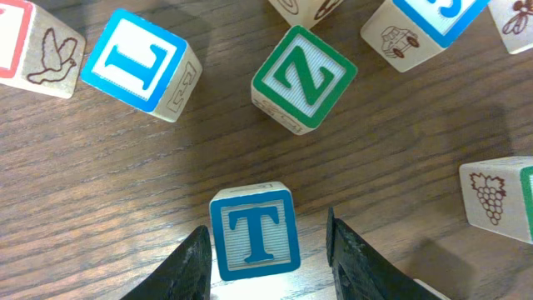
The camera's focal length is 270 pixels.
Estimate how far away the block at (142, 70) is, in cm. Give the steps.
Actual span ≈ 3.0 cm
Endpoints: (126, 103), (163, 29)
Span in pixels = √((163 - 126)² + (103 - 29)²) = 83 px
Distance = focal length · actual span / span in pixels = 270 · 3.0 / 83 = 9.8 cm
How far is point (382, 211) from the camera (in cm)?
13.0
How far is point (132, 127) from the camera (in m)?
0.126
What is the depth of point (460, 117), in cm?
13.3
